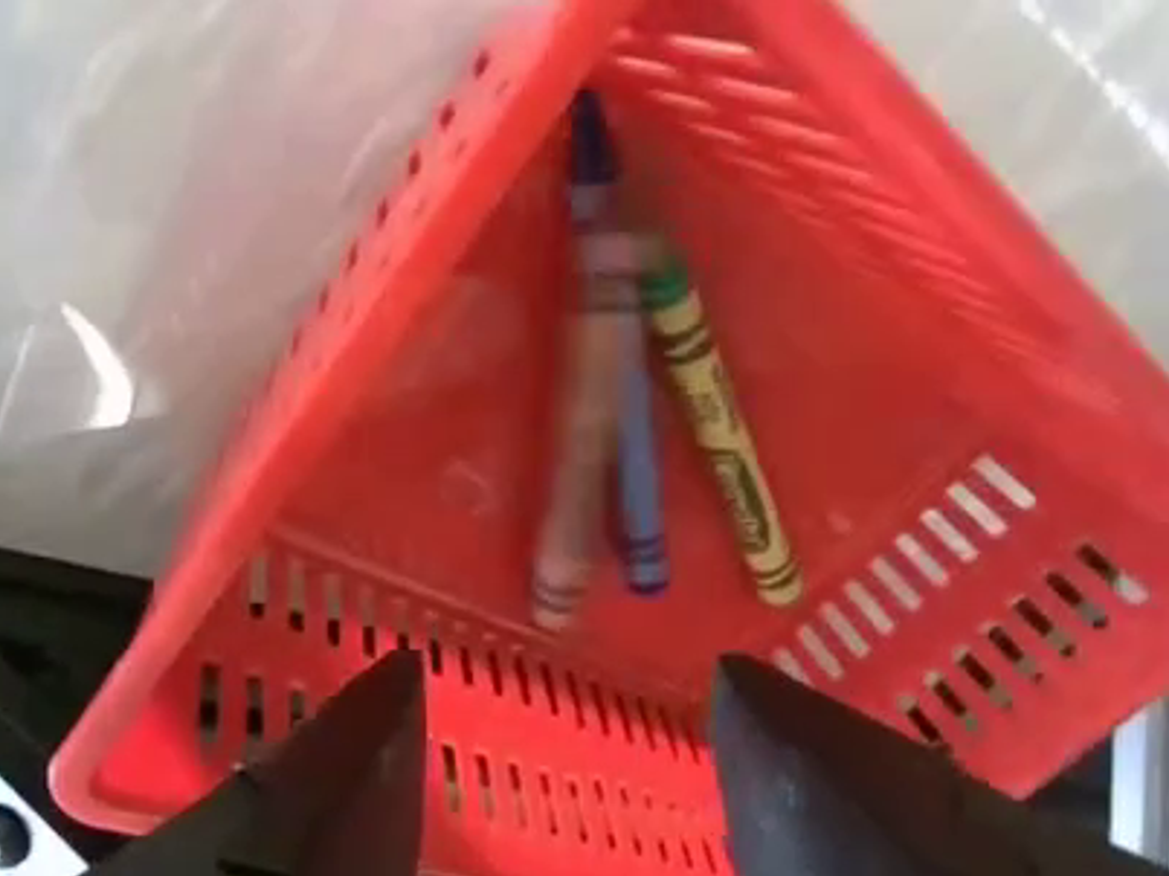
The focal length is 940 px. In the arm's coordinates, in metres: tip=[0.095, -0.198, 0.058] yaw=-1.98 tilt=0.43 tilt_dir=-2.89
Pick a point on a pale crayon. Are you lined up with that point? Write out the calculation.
Pale crayon: at (572, 436)
Going straight down, the gripper lands at: (436, 397)
Gap right in the picture ≈ 0.022 m
Gap up in the picture ≈ -0.008 m
Picture right, in the arm's axes = (cos(yaw), sin(yaw)) = (cos(-1.98), sin(-1.98)) = (-0.398, -0.917)
Picture up, in the arm's axes = (-sin(yaw), cos(yaw)) = (0.917, -0.398)
Move = gap right * picture right + gap up * picture up = 0.022 * (-0.398, -0.917) + (-0.008) * (0.917, -0.398) = (-0.016, -0.017) m
New position = tip + move = (0.095, -0.198) + (-0.016, -0.017) = (0.079, -0.215) m
Length of the move = sqrt((-0.016)^2 + (-0.017)^2) = 0.023 m
Lined up (within 0.02 m)? 0.023 >= 0.02, so no
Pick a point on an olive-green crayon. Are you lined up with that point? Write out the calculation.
Olive-green crayon: at (717, 451)
Going straight down, the gripper lands at: (436, 397)
Gap right in the picture ≈ 0.052 m
Gap up in the picture ≈ -0.016 m
Picture right, in the arm's axes = (cos(yaw), sin(yaw)) = (cos(-1.98), sin(-1.98)) = (-0.398, -0.917)
Picture up, in the arm's axes = (-sin(yaw), cos(yaw)) = (0.917, -0.398)
Move = gap right * picture right + gap up * picture up = 0.052 * (-0.398, -0.917) + (-0.016) * (0.917, -0.398) = (-0.035, -0.041) m
New position = tip + move = (0.095, -0.198) + (-0.035, -0.041) = (0.060, -0.239) m
Length of the move = sqrt((-0.035)^2 + (-0.041)^2) = 0.054 m
Lined up (within 0.02 m)? 0.054 >= 0.02, so no
